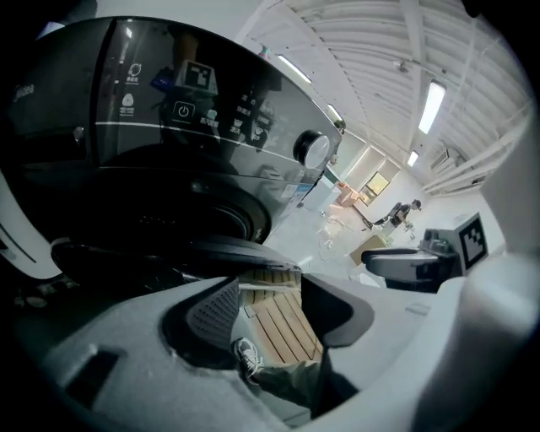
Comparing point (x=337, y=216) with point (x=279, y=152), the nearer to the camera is point (x=279, y=152).
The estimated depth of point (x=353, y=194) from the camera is 4.06 m.
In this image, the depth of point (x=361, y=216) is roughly 4.73 m.
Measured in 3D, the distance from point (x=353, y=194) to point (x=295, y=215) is 3.18 m.
